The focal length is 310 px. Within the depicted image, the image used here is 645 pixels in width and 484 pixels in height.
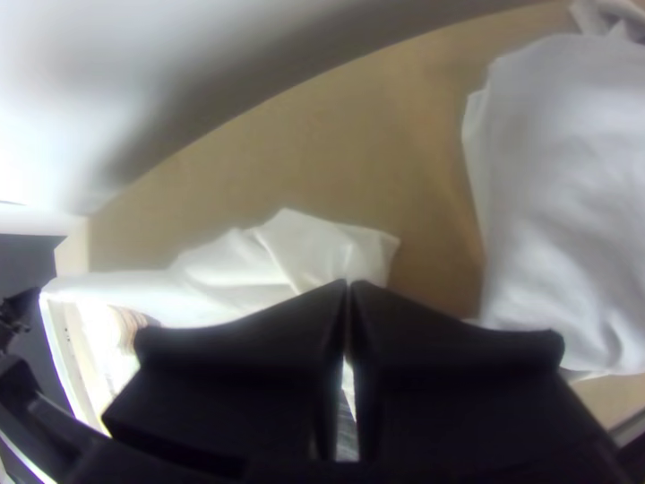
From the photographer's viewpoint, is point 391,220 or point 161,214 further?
point 161,214

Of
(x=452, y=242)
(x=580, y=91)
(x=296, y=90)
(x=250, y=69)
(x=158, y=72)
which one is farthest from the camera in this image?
(x=250, y=69)

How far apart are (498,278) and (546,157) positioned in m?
0.06

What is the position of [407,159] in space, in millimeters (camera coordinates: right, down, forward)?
(59, -57, 204)

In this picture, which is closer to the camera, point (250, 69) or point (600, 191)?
point (600, 191)

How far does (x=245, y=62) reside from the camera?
0.44 meters

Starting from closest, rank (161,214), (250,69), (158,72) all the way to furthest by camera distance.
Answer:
(161,214), (158,72), (250,69)

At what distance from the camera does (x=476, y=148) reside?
0.17m

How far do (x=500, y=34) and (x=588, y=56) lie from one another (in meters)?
0.12

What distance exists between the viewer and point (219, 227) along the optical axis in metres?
0.28

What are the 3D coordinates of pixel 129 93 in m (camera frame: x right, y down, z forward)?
(-0.350, -0.245, 0.418)

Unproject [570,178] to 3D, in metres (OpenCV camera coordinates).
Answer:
(0.106, -0.024, 0.098)

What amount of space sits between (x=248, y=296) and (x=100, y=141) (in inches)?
23.33

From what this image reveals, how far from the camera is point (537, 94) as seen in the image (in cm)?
10.6

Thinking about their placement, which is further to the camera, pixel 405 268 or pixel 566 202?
pixel 405 268

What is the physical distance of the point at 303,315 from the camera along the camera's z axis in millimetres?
66

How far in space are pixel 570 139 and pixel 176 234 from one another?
34.1cm

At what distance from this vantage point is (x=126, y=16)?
0.25 meters

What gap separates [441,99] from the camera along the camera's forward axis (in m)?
0.19

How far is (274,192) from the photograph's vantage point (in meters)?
0.25

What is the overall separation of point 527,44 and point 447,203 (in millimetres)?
144

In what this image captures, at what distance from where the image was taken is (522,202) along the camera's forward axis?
0.12 meters

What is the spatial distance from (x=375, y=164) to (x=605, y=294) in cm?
17.1
